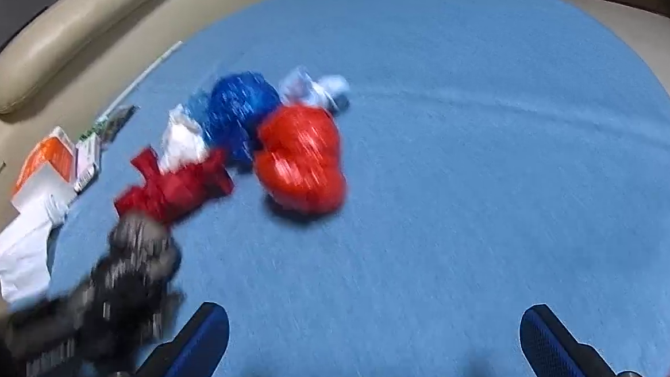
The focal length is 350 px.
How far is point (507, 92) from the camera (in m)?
0.27
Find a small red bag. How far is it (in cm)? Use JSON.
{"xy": [296, 165], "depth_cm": 20.2}
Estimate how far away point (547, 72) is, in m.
0.28
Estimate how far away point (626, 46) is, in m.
0.29
